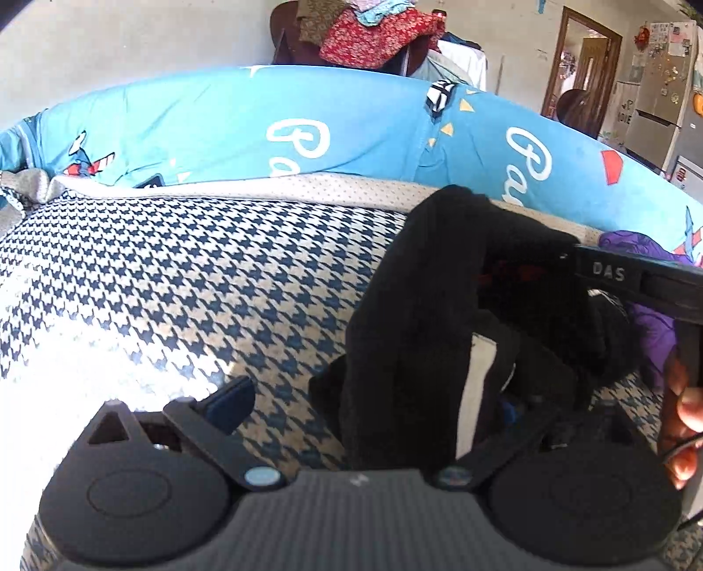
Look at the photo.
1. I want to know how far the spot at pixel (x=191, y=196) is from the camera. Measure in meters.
0.390
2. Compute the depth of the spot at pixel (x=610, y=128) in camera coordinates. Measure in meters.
2.031
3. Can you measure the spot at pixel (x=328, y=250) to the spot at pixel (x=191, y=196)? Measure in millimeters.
229
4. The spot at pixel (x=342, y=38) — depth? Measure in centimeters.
98.3
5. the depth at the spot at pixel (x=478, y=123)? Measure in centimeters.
37.1
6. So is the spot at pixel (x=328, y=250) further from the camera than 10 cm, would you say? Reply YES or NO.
YES.
